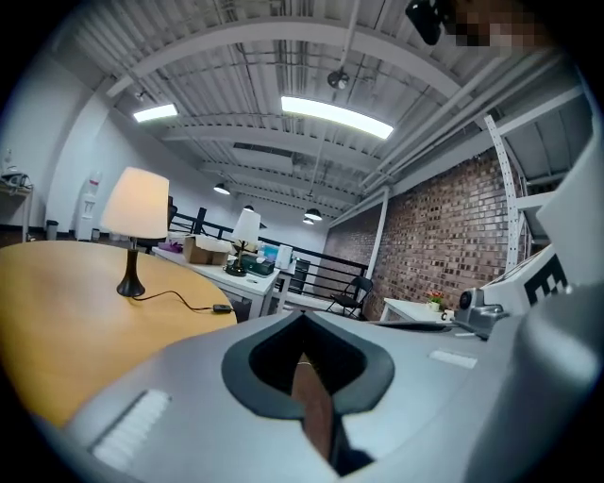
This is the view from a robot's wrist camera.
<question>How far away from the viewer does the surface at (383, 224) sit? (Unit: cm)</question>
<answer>Looks like 238.4 cm.</answer>
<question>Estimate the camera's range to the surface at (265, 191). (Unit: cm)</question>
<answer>It's about 470.4 cm away.</answer>
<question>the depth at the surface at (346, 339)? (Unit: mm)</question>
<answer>Approximately 63 mm.</answer>
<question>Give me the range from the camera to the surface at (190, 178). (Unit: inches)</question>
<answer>The camera is 145.5 in from the surface at (190, 178).</answer>
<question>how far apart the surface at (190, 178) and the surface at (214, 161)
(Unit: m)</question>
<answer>~0.993 m</answer>
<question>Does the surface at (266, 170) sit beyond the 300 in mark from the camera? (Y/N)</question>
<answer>N.</answer>
